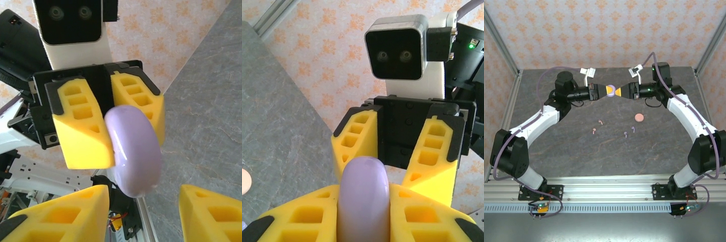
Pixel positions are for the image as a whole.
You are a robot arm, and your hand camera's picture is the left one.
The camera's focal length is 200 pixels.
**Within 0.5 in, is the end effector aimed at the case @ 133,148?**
no

